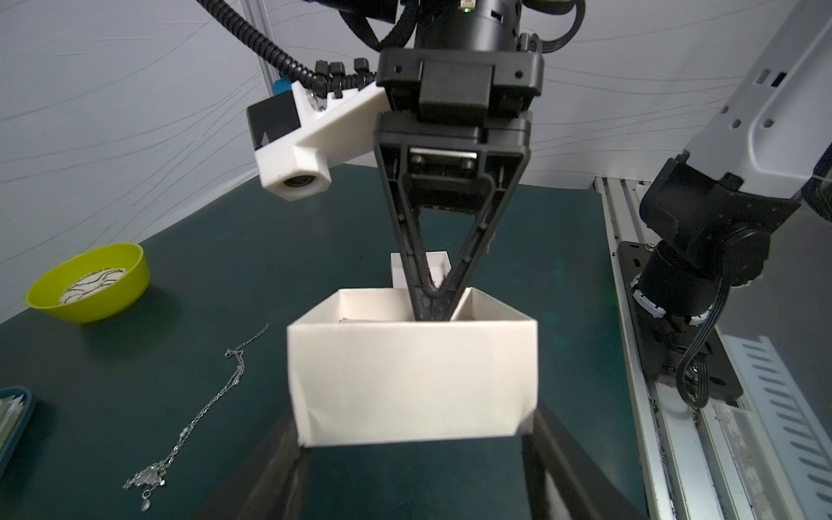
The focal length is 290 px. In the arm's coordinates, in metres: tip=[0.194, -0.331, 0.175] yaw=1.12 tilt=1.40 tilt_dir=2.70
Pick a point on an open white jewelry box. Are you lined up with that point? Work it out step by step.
Open white jewelry box: at (411, 378)
Spot straight below the gripper: (411, 416)
Error right in the image ≈ 0.002 m
Error up in the image ≈ -0.004 m
Image right, in the arm's axes = (cos(yaw), sin(yaw)) = (cos(1.12), sin(1.12)) = (0.436, 0.900)
Image up, in the arm's axes = (-sin(yaw), cos(yaw)) = (-0.900, 0.436)
Move = error right * image right + error up * image up = 0.002 * (0.436, 0.900) + (-0.004) * (-0.900, 0.436) = (0.004, 0.000) m
New position = tip + move = (0.194, -0.331) + (0.004, 0.000) = (0.198, -0.331) m
Distance to move = sqrt(0.004^2 + 0.000^2) = 0.004 m
Lined up (within 0.02 m)? 0.004 < 0.02, so yes
